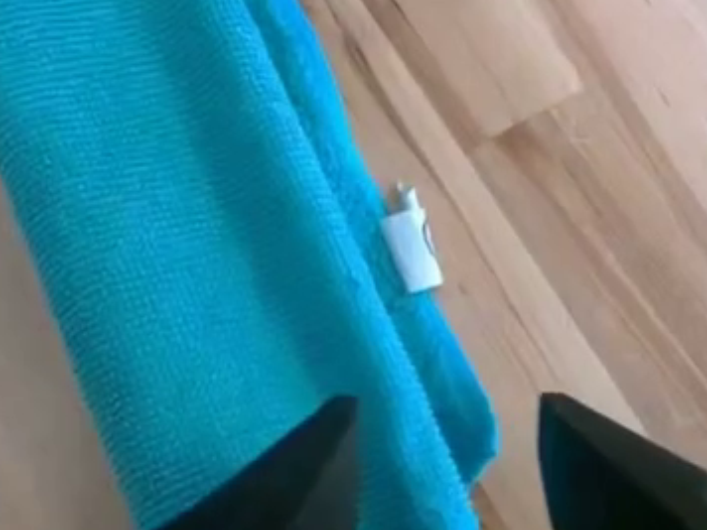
The teal blue towel at [147, 74] lies to the gripper's left.
In the camera picture, the vertical way to aim at the teal blue towel at [147, 74] is up.
Moving straight along its axis, the tool tip reaches the level of the teal blue towel at [147, 74] after 5.6 centimetres.
